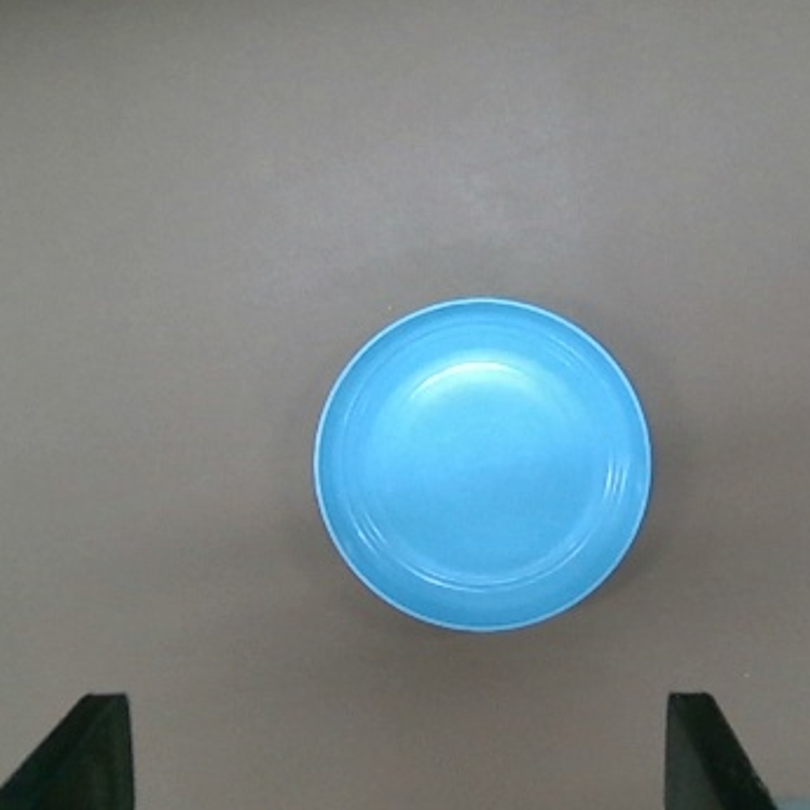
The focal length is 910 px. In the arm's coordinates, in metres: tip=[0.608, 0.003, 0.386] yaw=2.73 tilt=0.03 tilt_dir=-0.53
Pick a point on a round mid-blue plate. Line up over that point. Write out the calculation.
Round mid-blue plate: pixel (481, 436)
Spot straight below the gripper: (462, 419)
Error right in the picture ≈ 0.011 m
Error up in the picture ≈ -0.010 m
Picture right, in the arm's axes = (cos(yaw), sin(yaw)) = (cos(2.73), sin(2.73)) = (-0.916, 0.400)
Picture up, in the arm's axes = (-sin(yaw), cos(yaw)) = (-0.400, -0.916)
Move = error right · picture right + error up · picture up = 0.011 · (-0.916, 0.400) + (-0.010) · (-0.400, -0.916) = (-0.006, 0.014) m
Goal = tip + move = (0.608, 0.003) + (-0.006, 0.014) = (0.602, 0.017) m
Distance to move = √((-0.006)² + 0.014²) = 0.015 m
Already lined up (within 0.02 m)? 0.015 < 0.02, so yes
